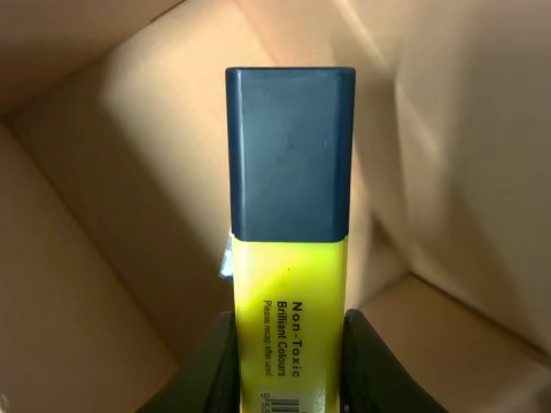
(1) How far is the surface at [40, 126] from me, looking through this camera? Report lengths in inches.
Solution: 7.4 inches
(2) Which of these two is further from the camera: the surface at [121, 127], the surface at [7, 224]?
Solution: The surface at [121, 127]
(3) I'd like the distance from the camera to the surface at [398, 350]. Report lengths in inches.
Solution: 6.0 inches
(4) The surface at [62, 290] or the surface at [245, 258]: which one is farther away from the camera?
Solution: The surface at [62, 290]
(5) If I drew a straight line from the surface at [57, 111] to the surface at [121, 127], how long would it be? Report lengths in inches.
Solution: 1.2 inches
